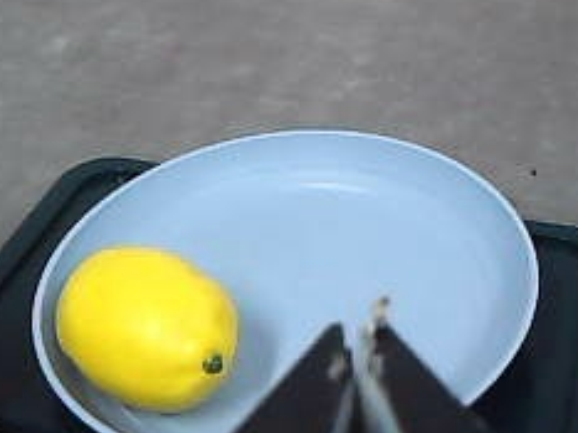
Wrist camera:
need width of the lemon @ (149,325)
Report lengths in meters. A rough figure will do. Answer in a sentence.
To grasp the lemon @ (149,325), the gripper must open about 0.07 m.
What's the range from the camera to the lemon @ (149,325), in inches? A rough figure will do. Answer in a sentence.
Measured from the camera, the lemon @ (149,325) is 15 in away.
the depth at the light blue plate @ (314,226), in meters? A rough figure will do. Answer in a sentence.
The estimated depth of the light blue plate @ (314,226) from the camera is 0.50 m.
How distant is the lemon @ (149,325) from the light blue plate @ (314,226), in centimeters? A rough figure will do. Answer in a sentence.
The actual distance between the light blue plate @ (314,226) and the lemon @ (149,325) is close to 12 cm.
